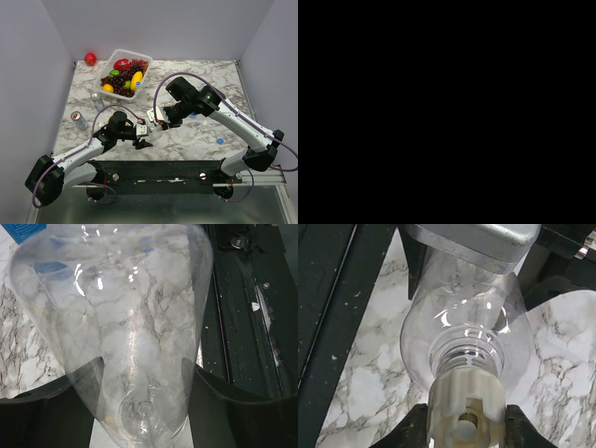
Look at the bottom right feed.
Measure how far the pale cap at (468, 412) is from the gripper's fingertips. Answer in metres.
Estimated at 0.010 metres.
